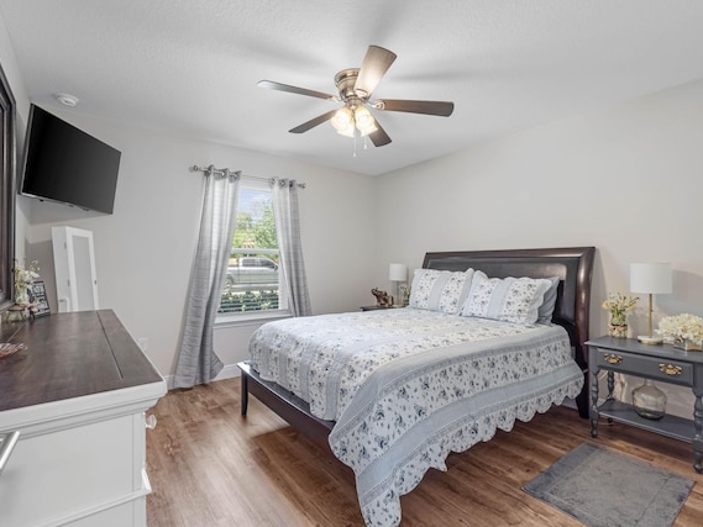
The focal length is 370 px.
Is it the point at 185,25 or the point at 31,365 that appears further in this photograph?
the point at 185,25

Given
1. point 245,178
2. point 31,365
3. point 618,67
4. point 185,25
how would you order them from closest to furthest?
1. point 31,365
2. point 185,25
3. point 618,67
4. point 245,178

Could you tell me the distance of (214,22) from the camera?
205cm

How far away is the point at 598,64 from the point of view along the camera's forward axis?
2442 mm

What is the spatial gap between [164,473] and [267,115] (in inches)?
111

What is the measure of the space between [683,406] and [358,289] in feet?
11.7

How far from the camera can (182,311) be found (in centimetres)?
388

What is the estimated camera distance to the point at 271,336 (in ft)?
9.38

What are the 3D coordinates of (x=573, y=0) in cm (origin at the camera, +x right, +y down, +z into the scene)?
(113, -133, 186)

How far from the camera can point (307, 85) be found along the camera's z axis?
2.75m

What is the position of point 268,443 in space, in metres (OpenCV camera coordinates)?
(-0.59, 1.29, 2.63)

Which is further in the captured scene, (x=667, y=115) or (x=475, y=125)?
(x=475, y=125)

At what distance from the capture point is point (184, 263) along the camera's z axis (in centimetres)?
389

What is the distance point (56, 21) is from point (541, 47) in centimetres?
281

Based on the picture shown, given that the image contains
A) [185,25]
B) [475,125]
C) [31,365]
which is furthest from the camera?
[475,125]

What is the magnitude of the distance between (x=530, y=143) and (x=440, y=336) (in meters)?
2.33

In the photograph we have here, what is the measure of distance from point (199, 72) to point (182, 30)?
46 centimetres

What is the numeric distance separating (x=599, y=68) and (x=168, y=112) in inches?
133

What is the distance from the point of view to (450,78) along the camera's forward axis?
8.59 feet

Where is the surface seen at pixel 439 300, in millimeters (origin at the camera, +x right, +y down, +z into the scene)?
(880, 372, 3680)

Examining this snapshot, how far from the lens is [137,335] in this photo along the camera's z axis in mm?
3629

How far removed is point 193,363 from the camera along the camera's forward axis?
3788 millimetres

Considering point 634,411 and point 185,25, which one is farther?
point 634,411
